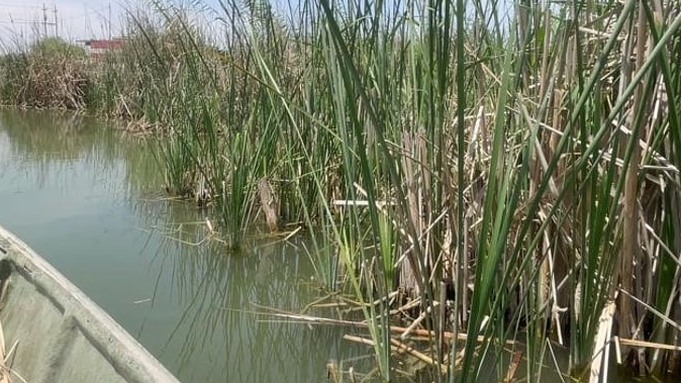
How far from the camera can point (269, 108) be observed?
2.92 meters

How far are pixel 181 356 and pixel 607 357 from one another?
1271 millimetres

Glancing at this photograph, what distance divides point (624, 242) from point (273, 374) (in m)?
1.07

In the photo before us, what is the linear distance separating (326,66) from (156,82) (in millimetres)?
3089

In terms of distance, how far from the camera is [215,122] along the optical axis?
11.1 feet

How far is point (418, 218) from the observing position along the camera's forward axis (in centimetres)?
171

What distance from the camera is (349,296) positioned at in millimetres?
2350

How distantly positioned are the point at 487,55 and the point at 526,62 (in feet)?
0.37

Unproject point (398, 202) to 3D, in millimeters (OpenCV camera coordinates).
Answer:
(127, 23, 1367)

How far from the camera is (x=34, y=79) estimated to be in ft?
39.0

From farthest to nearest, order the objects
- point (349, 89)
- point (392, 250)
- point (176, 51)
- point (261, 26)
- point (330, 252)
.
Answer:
point (176, 51) > point (261, 26) > point (330, 252) > point (392, 250) > point (349, 89)

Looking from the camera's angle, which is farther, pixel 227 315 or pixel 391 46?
pixel 227 315

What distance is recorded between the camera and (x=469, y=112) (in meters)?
1.96

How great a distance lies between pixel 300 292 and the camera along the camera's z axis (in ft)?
8.45

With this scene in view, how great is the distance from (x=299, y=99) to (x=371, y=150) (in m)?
1.10

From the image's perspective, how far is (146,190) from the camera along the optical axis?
444 cm

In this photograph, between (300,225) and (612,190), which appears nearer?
(612,190)

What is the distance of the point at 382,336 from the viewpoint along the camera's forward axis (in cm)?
158

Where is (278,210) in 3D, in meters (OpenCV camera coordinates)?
(-0.33, 0.10, 3.28)

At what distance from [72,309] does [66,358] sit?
0.11 m

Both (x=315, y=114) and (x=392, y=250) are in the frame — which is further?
(x=315, y=114)

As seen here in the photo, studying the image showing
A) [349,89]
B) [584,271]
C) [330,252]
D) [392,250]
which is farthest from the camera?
[330,252]

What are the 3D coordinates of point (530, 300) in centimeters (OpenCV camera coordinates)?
(51, 29, 171)
